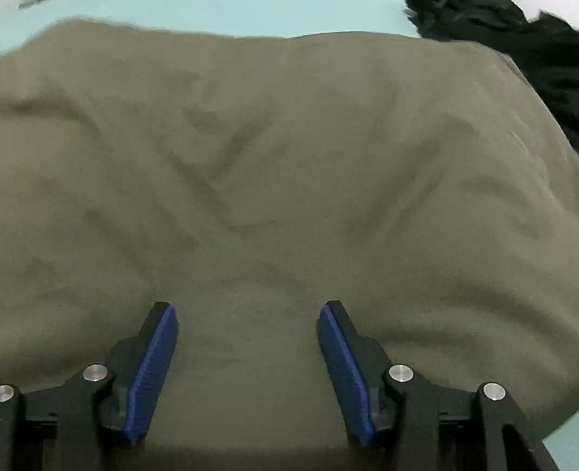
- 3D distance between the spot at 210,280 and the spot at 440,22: 59 cm.
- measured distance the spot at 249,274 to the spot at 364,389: 6 cm.
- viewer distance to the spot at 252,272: 12 cm.
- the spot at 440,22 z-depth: 45 cm.
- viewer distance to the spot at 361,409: 7 cm.
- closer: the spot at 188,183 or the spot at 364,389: The spot at 364,389.
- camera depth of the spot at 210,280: 12 cm.
